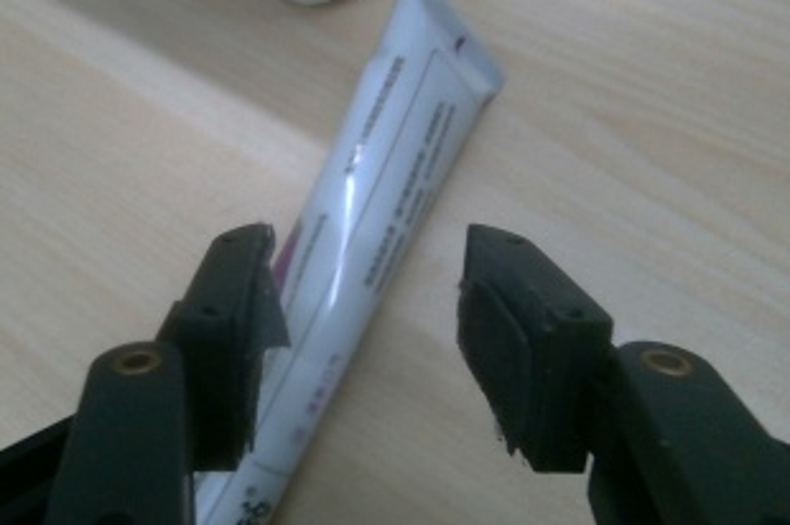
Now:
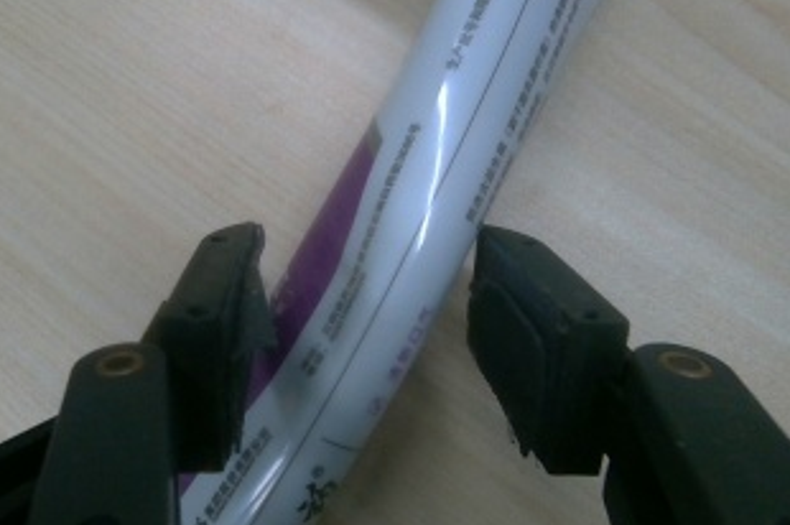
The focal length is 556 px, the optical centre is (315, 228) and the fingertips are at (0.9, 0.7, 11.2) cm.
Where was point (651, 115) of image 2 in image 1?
[525, 201]
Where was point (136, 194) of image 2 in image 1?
[117, 284]
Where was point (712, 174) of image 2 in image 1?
[577, 243]
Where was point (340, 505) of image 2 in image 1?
out of view
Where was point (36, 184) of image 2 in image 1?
[36, 279]
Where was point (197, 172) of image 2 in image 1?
[167, 263]
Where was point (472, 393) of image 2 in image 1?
[387, 431]
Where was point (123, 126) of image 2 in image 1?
[108, 229]
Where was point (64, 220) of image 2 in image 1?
[57, 307]
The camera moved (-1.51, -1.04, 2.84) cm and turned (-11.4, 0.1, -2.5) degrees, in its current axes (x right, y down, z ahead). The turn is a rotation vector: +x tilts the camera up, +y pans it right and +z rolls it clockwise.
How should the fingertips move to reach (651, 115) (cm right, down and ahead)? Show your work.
Match in image 1: (525, 201)
Lens distortion: small
Without the rotation = (525, 201) rotated by (11.4, -0.1, 2.5) degrees = (533, 97)
Parallax in x = 533 − 651 = -118 px
Pixels from centre = 533 − 315 = 218 px
Depth = (focal length × move right − pixels from centre × move ahead) / parallax = (556 × (-1.51) − 218 × 2.84) / (-118) = (-839.56 − 619.12) / (-118) = -1458.68 / (-118) = 12.4 cm
Right of the camera = (x − centre x) × depth / focal length = (651 − 315) × 12.4 / 556 = 7.5 cm
Down from the camera = (y − centre y) × depth / focal length = (115 − 228) × 12.4 / 556 = -2.5 cm
From the fingertips = (right, down, depth) − fingertips = (7.5, -2.5, 12.4) − (0.9, 0.7, 11.2) = (6.6, -3.2, 1.2) cm
Between the fingers? no
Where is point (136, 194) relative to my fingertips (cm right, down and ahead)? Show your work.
Match in image 1: (117, 284)
Lens distortion: small
Without the rotation = (117, 284) rotated by (11.4, -0.1, 2.5) degrees = (116, 164)
Parallax in y = 164 − 194 = -30 px
Pixels from centre = 164 − 228 = -64 px
Depth = (focal length × move down − pixels from centre × move ahead) / parallax = (556 × (-1.04) − (-64) × 2.84) / (-30) = (-578.24 − (-181.76)) / (-30) = -396.48 / (-30) = 13.2 cm
Right of the camera = (x − centre x) × depth / focal length = (136 − 315) × 13.2 / 556 = -4.2 cm
Down from the camera = (y − centre y) × depth / focal length = (194 − 228) × 13.2 / 556 = -0.8 cm
From the fingertips = (right, down, depth) − fingertips = (-4.2, -0.8, 13.2) − (0.9, 0.7, 11.2) = (-5.1, -1.5, 2.0) cm
Between the fingers? no
